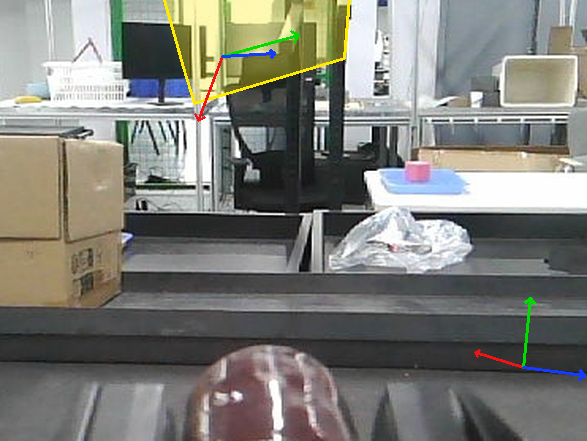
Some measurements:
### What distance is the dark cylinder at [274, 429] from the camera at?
About 0.10m.

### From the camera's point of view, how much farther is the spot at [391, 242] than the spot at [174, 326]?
About 0.65m.

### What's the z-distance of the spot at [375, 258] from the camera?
About 1.59m.

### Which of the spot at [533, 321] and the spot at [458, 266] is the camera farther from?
The spot at [458, 266].

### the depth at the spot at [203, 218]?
About 1.86m.

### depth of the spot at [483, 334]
About 0.96m.

